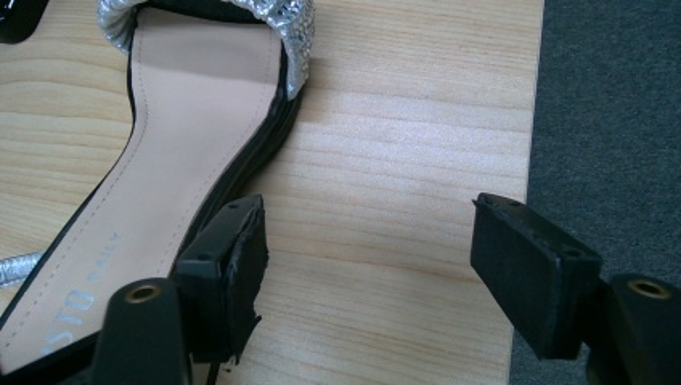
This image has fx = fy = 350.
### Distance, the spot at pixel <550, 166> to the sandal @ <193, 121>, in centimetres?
approximately 76.7 centimetres

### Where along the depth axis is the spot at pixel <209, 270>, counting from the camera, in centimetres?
approximately 6.6 centimetres

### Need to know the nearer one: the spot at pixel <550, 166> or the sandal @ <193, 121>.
the sandal @ <193, 121>

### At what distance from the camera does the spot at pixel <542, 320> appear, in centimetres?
approximately 7.2 centimetres

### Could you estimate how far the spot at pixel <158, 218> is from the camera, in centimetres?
approximately 11.7 centimetres

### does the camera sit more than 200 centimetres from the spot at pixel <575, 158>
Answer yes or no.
no

